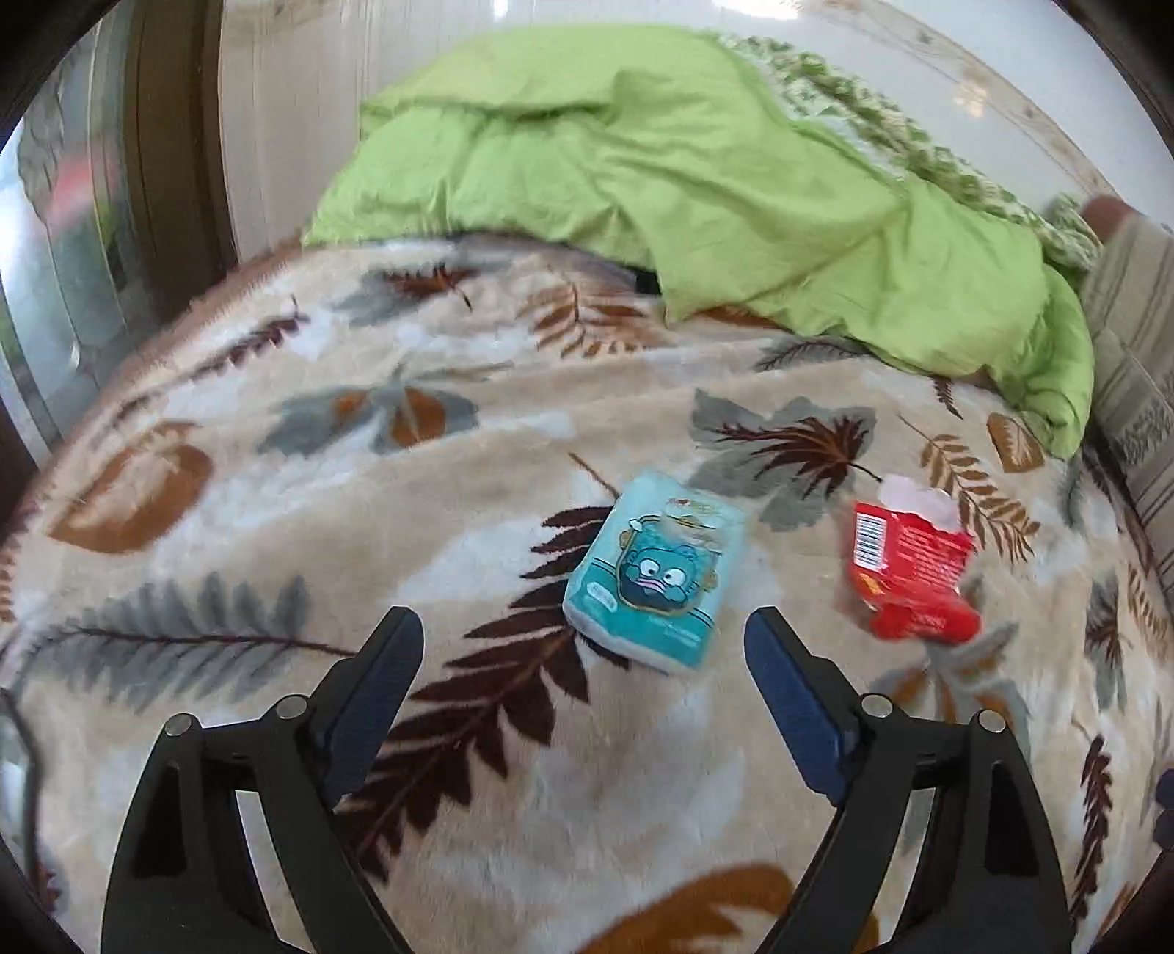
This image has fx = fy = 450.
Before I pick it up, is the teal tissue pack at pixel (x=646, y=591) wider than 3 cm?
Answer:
Yep.
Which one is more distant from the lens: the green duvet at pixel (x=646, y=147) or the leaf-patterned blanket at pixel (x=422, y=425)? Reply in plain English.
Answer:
I'd go with the green duvet.
